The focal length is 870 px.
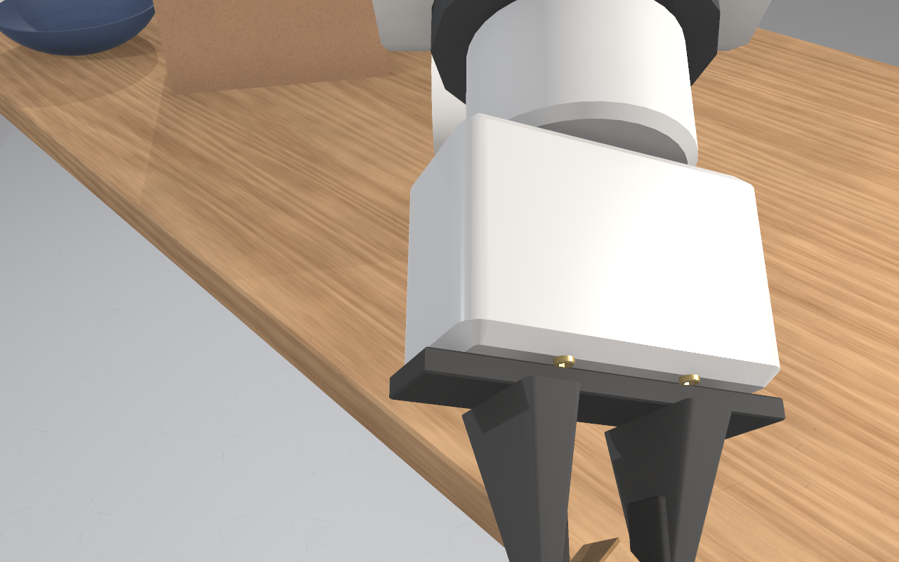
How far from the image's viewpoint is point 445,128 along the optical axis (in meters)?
0.51

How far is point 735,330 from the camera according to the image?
0.21 metres

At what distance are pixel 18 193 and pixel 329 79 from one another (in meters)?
1.73

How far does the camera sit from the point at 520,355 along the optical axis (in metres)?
0.20

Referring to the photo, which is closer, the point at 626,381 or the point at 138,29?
the point at 626,381

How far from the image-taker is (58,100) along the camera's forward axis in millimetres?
797

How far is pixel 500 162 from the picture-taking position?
204 mm

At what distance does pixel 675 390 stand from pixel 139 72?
30.10 inches

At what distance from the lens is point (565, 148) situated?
0.701 feet

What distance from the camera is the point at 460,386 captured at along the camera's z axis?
0.648ft

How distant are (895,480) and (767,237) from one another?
21.4cm

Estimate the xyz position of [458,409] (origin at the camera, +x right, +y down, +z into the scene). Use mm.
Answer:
(5, 68, 461)

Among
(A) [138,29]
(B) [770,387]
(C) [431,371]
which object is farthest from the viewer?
(A) [138,29]

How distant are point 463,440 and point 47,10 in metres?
0.76

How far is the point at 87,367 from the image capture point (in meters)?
1.68

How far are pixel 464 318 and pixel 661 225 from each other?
61mm

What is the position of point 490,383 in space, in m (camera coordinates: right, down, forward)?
(0.009, 0.023, 0.195)

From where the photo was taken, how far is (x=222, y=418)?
1.56 m

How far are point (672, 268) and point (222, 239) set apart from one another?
442 mm

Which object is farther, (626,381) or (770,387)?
(770,387)

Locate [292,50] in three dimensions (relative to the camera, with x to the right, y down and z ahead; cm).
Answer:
(-14.4, -21.1, 80.0)

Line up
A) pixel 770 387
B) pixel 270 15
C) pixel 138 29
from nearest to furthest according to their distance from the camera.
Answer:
pixel 770 387, pixel 270 15, pixel 138 29

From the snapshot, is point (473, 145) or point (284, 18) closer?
point (473, 145)
